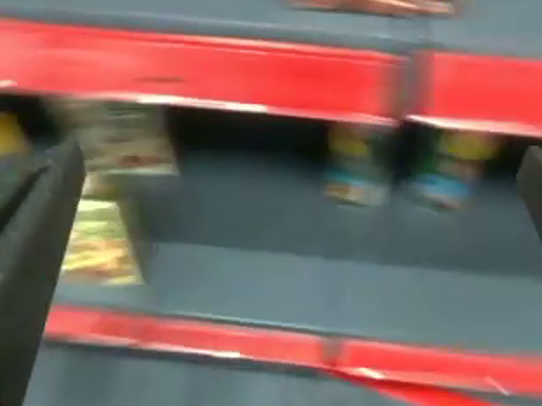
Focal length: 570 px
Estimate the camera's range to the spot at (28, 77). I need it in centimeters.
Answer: 32.8cm
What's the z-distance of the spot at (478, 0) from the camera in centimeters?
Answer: 33.3cm
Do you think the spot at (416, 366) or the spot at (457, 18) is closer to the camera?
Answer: the spot at (457, 18)
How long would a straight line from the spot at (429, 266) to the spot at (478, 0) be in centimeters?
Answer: 37.0cm
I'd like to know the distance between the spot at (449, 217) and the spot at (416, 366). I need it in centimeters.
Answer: 17.8cm
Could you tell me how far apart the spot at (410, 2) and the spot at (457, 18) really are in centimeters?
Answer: 3.0cm
